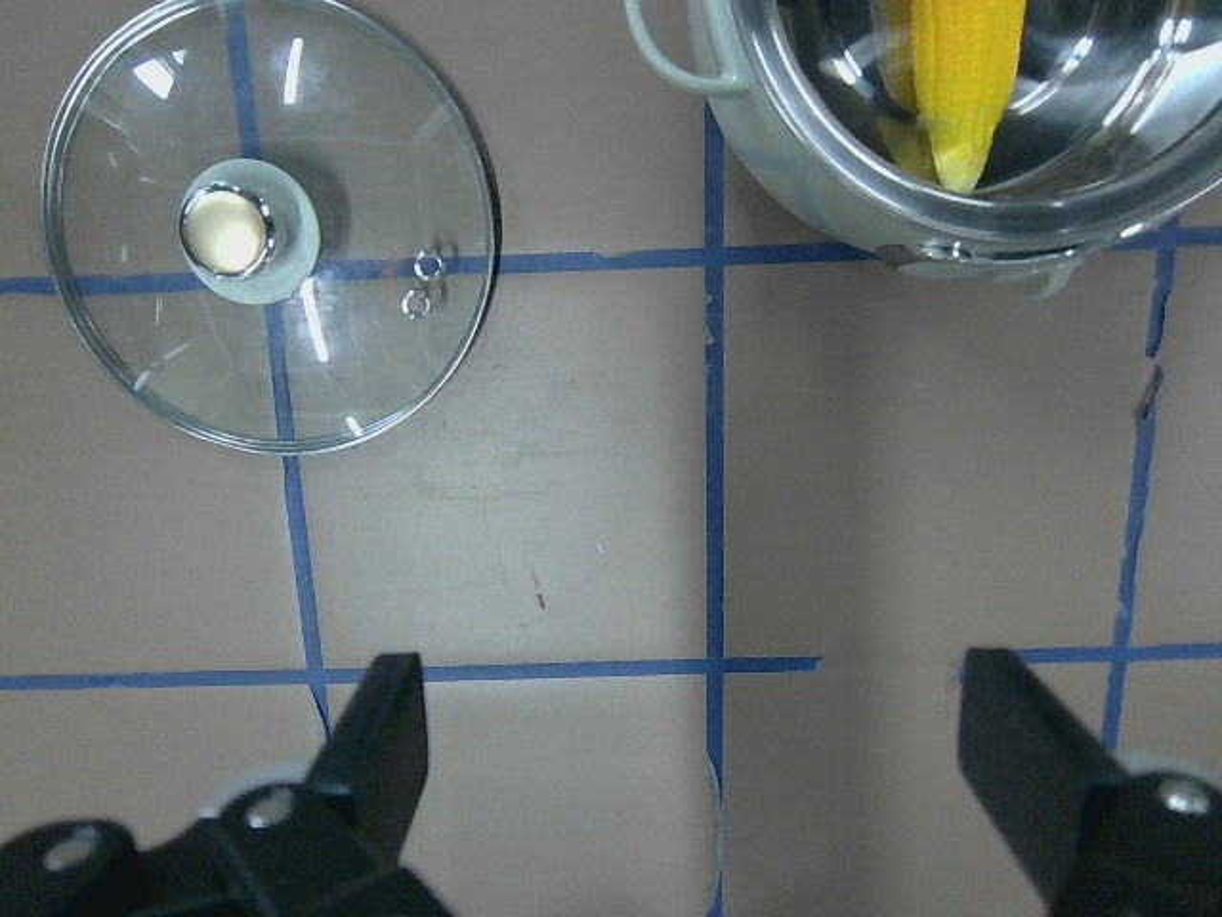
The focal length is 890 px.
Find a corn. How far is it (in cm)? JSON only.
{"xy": [965, 39], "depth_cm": 36.1}
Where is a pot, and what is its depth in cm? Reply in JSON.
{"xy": [1110, 132], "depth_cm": 38.3}
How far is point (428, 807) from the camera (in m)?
0.547
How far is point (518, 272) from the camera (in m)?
0.474
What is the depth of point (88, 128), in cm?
45.9
